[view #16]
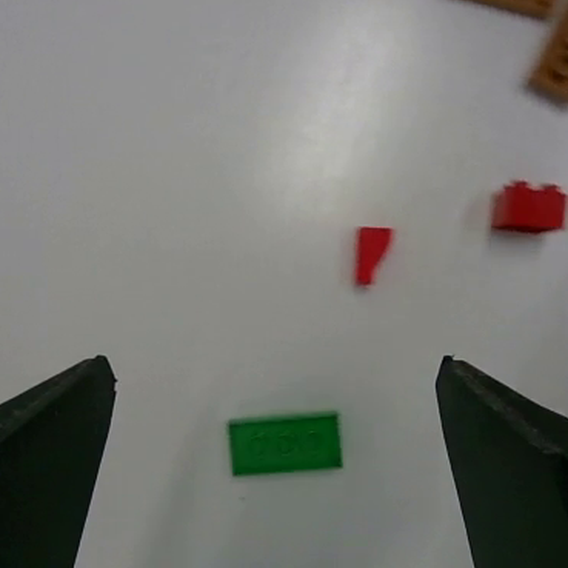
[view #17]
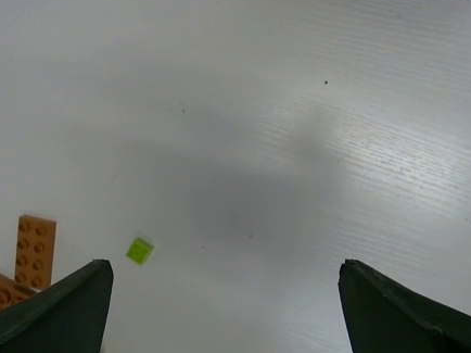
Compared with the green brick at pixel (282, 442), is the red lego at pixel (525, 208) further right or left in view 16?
right

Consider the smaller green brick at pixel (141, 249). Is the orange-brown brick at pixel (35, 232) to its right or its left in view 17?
left

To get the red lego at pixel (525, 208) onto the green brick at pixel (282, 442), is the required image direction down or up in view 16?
down

